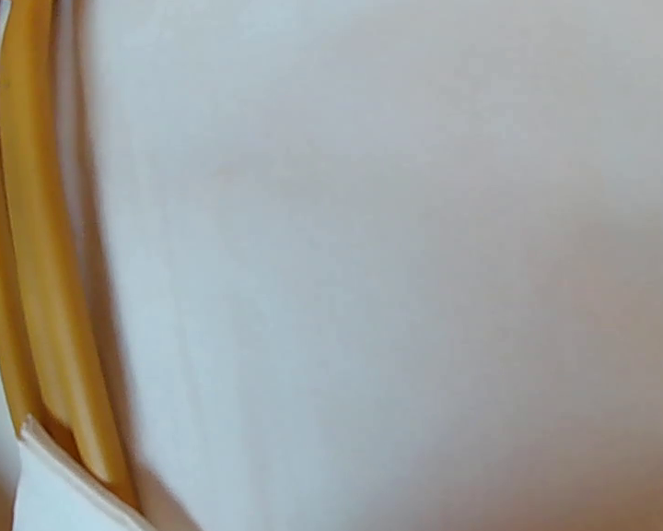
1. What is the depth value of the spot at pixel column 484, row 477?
6.6 cm
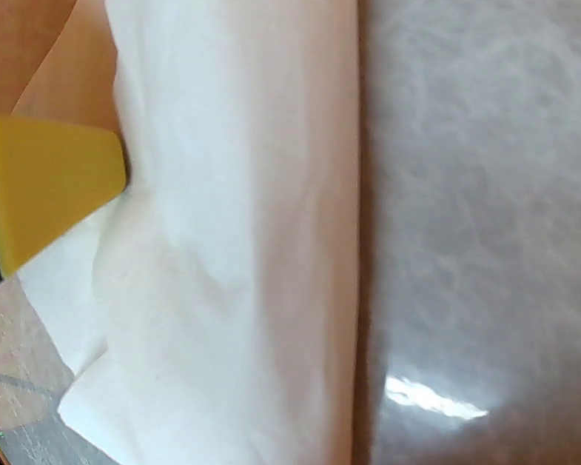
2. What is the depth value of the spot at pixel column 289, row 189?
7.8 cm
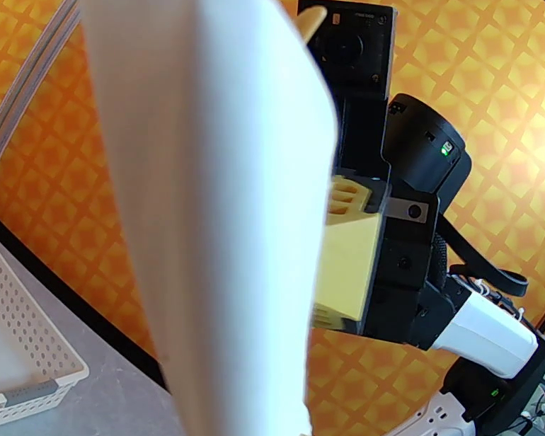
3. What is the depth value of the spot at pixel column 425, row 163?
27.0 cm
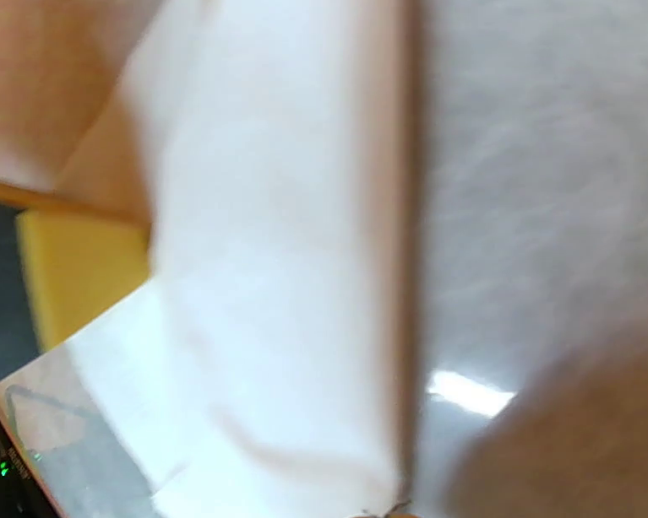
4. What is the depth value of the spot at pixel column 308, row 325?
11.1 cm
